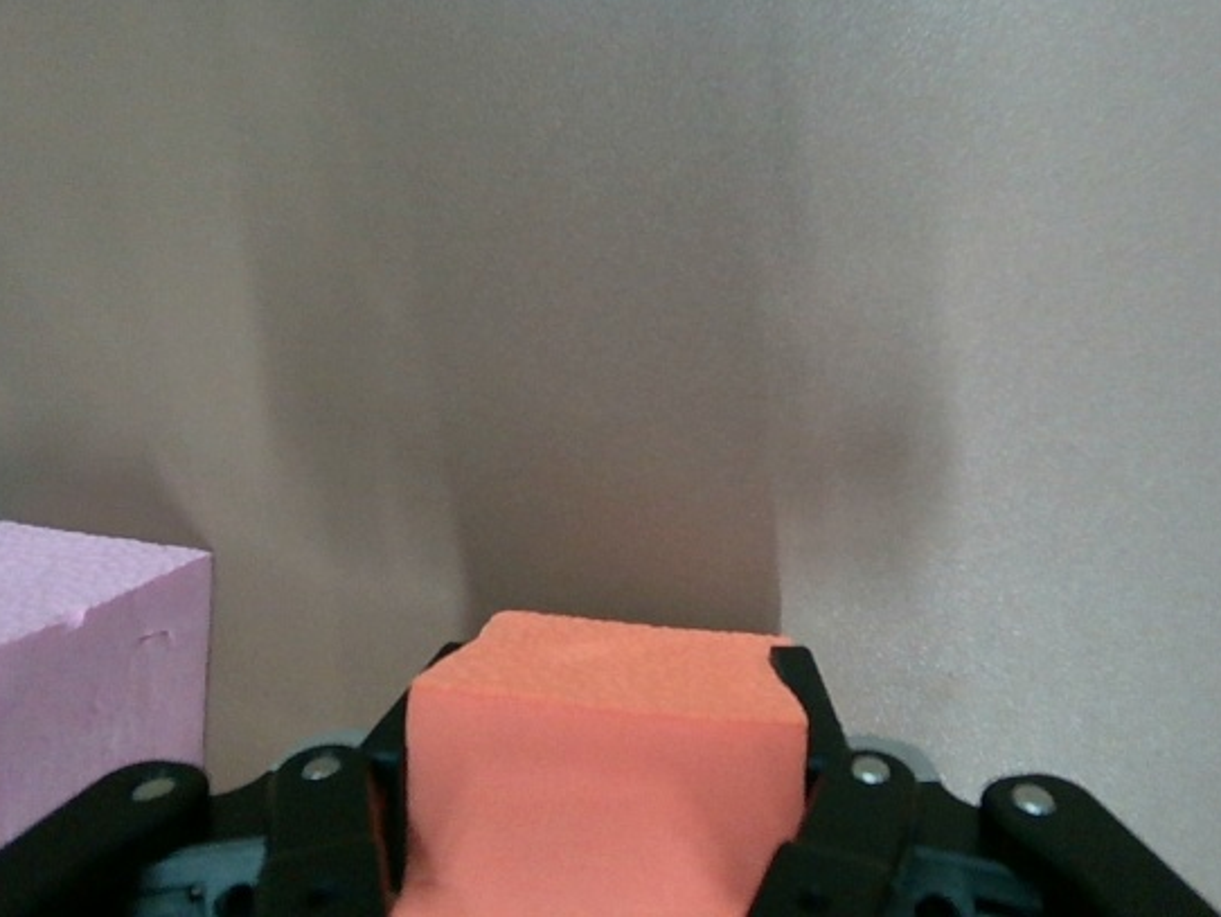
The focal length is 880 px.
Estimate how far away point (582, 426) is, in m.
0.185
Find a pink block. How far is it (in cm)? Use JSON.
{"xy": [79, 634], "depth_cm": 16.6}
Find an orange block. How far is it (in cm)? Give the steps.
Pixel: (607, 769)
Edge pixels: (408, 764), (803, 764)
Size in the image = 803 - 408 = 395 px
Physical size ~ 5.4 cm
Depth = focal length * physical size / size in the image = 880 * 5.4 / 395 = 12.0 cm
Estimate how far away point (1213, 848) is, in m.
0.174
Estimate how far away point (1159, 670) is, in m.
0.172
